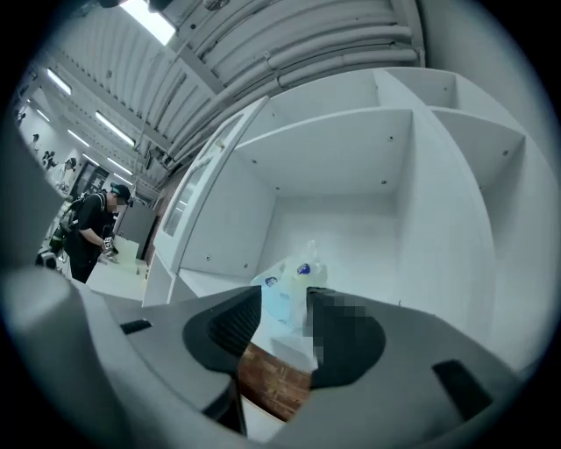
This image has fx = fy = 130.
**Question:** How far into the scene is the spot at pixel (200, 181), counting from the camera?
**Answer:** 0.283 meters

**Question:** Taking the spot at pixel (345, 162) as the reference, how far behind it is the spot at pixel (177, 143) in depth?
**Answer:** 1.284 meters

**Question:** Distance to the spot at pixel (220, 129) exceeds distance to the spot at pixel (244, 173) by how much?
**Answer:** 0.138 meters

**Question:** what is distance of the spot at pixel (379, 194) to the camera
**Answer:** 0.306 meters

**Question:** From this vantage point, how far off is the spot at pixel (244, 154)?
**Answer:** 0.311 meters

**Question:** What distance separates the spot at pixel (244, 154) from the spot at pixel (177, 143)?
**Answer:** 2.216 meters

